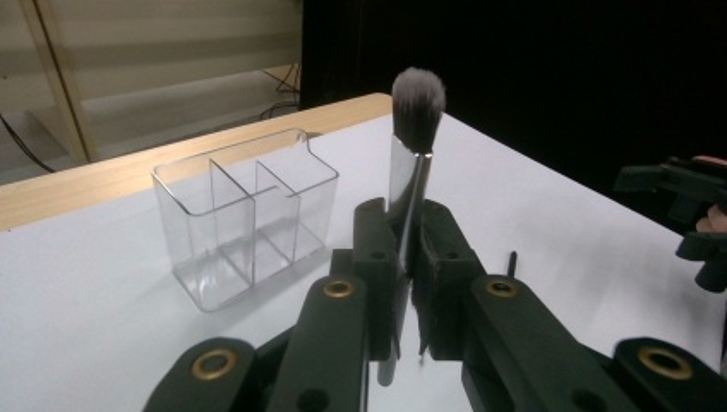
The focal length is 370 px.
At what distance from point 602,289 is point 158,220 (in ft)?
1.490

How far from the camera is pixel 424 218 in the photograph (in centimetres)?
9.5

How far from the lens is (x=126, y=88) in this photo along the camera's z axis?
52.19 inches

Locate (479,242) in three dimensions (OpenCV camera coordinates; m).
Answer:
(0.128, 0.041, 0.413)

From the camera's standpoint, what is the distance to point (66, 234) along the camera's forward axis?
0.315 meters

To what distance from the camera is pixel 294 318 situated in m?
0.296

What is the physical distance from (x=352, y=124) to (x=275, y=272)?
1.176 ft

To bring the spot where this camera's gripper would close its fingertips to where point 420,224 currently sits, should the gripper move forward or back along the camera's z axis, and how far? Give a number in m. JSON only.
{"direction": "back", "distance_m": 0.022}

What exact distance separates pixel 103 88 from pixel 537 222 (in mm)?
1440

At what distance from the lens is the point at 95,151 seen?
1.363 metres

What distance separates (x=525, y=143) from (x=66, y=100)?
148.2 cm

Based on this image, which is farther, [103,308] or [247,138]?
[247,138]

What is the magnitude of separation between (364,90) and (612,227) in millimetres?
1256

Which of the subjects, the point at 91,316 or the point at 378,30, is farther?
the point at 378,30

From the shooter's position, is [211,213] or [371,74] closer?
[211,213]

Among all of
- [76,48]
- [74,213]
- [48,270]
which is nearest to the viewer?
[48,270]

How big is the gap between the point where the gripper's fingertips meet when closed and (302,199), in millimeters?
186

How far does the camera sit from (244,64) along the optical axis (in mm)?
1662

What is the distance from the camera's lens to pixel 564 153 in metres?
1.093

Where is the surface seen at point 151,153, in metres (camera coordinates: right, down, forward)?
(-0.263, -0.065, 0.458)

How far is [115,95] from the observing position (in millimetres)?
1310

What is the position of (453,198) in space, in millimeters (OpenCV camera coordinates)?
(112, -10, 470)

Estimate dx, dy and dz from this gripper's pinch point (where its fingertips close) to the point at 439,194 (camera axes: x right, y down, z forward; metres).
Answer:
(0.086, -0.021, 0.357)

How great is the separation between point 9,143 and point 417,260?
5.497ft

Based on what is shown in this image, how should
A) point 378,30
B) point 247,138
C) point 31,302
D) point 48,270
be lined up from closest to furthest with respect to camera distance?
point 31,302, point 48,270, point 247,138, point 378,30

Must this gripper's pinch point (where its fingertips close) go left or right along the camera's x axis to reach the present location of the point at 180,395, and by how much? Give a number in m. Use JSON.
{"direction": "left", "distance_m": 0.035}

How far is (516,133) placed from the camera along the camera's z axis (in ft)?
3.827
